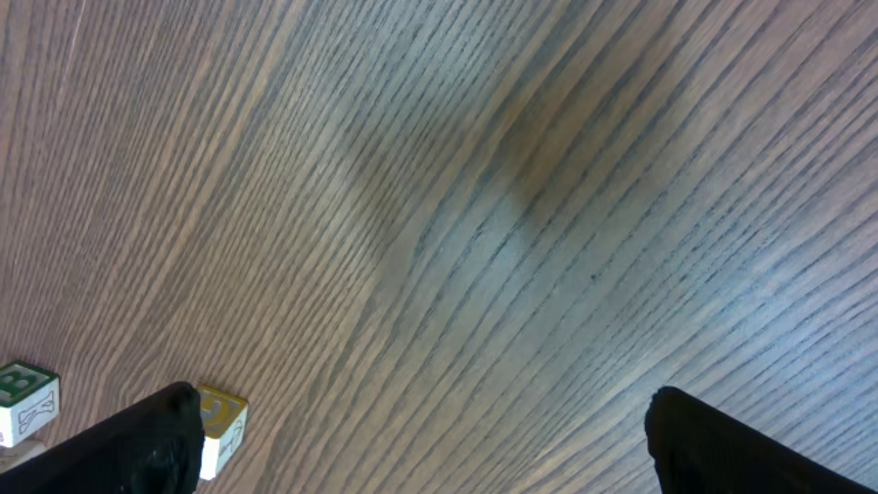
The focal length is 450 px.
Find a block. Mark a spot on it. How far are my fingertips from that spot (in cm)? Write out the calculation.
Where the fingertips would meet: at (434, 408), depth: about 9.5 cm
Block: at (29, 383), depth: about 25.9 cm
Ahead = object depth - fingertip depth = 25.9 - 9.5 = 16.4 cm
Right of the fingertips: about -23.8 cm
Down from the fingertips: about 4.6 cm
Distance = sqrt(ahead^2 + right^2 + down^2) = sqrt(16.4^2 + (-23.8)^2 + 4.6^2) = 29.3 cm
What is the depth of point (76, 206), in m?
0.224
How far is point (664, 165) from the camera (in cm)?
17.3
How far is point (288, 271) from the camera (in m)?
0.216
